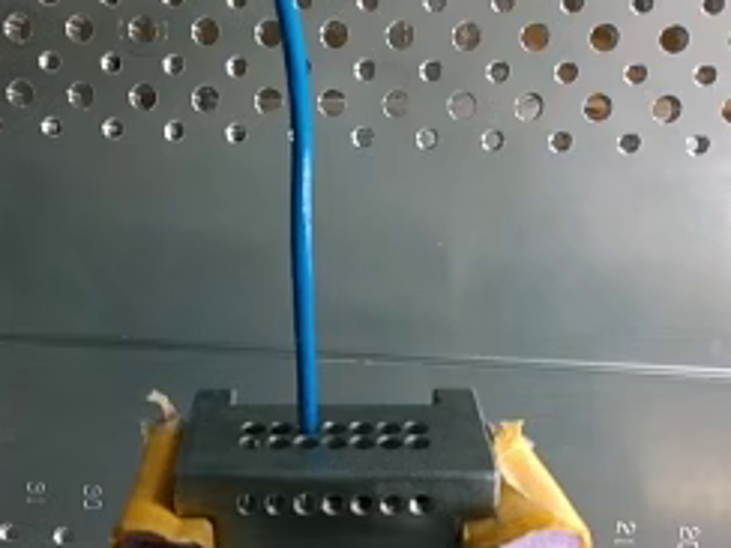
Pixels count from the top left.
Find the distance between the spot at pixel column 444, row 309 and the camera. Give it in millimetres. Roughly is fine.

290 mm.

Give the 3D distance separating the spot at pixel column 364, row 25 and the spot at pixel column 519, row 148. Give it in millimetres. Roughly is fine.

60 mm.

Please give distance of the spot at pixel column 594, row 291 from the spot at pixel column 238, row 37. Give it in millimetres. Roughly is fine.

136 mm.

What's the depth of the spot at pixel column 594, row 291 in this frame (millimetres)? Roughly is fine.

286 mm.

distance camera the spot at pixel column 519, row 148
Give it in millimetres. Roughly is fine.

282 mm.

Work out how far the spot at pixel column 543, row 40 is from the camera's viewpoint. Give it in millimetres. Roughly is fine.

279 mm.

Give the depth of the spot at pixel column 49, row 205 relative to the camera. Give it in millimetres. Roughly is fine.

292 mm.

